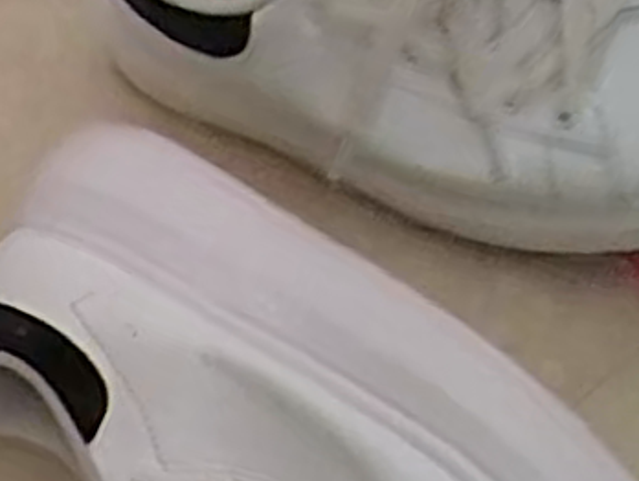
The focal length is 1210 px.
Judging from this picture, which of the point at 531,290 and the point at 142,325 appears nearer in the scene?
the point at 142,325

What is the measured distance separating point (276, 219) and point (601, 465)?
0.385 ft

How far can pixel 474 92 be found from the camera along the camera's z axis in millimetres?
437

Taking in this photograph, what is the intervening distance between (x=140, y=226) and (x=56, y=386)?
0.058 m

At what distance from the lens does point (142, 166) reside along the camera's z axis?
0.395 m

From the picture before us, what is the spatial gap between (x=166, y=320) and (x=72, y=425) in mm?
42

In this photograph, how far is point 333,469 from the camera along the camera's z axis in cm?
33.7

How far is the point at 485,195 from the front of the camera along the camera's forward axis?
0.455 meters

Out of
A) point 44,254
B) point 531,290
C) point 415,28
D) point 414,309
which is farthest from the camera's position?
point 531,290

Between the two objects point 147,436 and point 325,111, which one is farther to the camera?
point 325,111

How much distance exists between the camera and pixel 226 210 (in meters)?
0.374

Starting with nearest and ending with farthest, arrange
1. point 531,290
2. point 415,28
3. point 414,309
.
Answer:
point 414,309
point 415,28
point 531,290

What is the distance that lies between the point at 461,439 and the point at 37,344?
129 millimetres

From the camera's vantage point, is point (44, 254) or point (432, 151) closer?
point (44, 254)

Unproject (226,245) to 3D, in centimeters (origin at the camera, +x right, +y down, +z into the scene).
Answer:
(-2.8, 0.1, 36.6)

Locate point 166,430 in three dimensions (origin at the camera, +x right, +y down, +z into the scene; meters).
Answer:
(-0.044, 0.056, 0.349)

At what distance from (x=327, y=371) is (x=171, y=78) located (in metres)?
0.196

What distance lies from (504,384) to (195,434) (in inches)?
3.47

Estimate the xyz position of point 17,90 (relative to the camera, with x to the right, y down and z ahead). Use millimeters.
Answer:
(-131, -66, 519)

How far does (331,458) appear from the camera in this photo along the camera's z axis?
33.7 cm

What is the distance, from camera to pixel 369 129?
44.0cm

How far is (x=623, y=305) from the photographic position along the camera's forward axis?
46.5 centimetres

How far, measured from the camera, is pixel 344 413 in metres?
0.335
